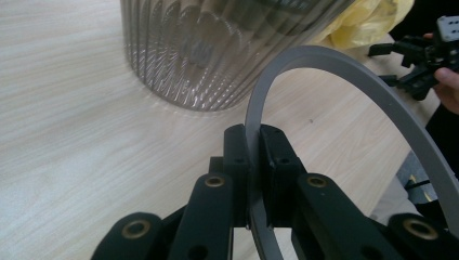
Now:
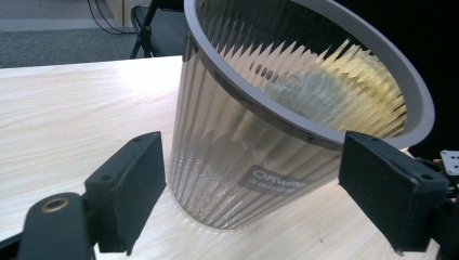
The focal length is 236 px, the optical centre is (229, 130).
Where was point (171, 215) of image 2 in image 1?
[136, 98]
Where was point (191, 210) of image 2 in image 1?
[161, 91]
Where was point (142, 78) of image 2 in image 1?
out of view
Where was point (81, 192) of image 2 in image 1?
out of view
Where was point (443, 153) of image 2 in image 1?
[440, 20]
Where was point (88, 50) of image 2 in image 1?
out of view
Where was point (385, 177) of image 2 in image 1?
on the gripper
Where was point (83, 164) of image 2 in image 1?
out of view
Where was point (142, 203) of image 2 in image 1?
on the gripper
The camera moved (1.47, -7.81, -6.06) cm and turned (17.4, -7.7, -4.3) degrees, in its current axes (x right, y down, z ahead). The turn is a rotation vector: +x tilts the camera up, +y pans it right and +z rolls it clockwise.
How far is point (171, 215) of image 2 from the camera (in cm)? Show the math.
Same point in image 1: (136, 98)
Lens distortion: small
Without the rotation = (136, 98) rotated by (-17.4, 7.7, 4.3) degrees = (171, 165)
Parallax in y = 165 - 215 = -50 px
Pixels from centre = 165 - 130 = 35 px
Depth = (focal length · move down - pixels from centre · move ahead) / parallax = (236 · (-7.81) - 35 · (-6.06)) / (-50) = (-1843.16 - (-212.1)) / (-50) = -1631.06 / (-50) = 32.6 cm
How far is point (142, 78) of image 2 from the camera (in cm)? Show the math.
Same point in image 1: out of view, so can't triangulate
Depth by eye ≈ 44.4 cm
